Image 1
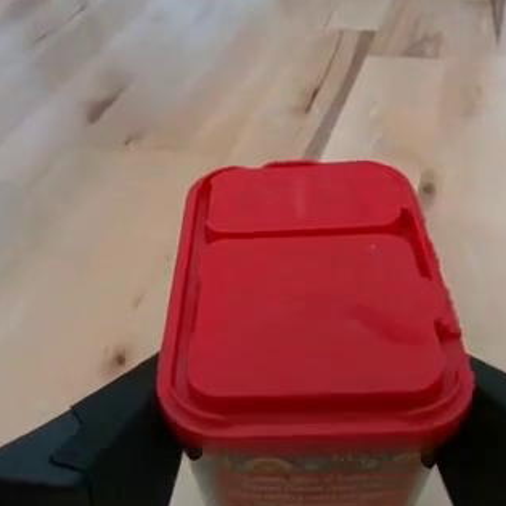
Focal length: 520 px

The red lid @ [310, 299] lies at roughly 0.082 meters from the camera.
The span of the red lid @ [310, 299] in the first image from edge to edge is 0.045 meters.
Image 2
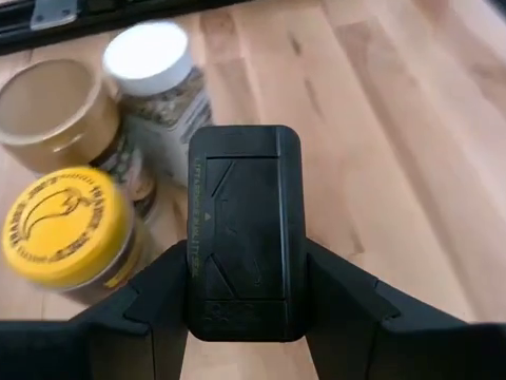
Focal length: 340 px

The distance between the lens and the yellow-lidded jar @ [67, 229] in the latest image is 0.125 meters.
